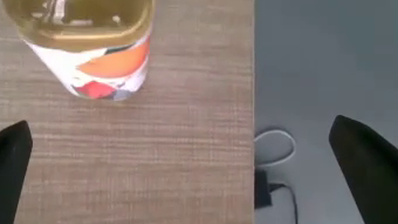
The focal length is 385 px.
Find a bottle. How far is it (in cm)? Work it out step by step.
Pixel: (78, 12)
Opposite edges: (13, 20), (151, 20)
Size in pixels = 151 - 13 = 138 px
Actual size ~ 5.5 cm
Distance from the camera = focal length * actual size / size in pixels = 385 * 5.5 / 138 = 15.3 cm
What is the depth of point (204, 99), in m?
0.294
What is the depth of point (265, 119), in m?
1.056
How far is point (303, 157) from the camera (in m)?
1.052
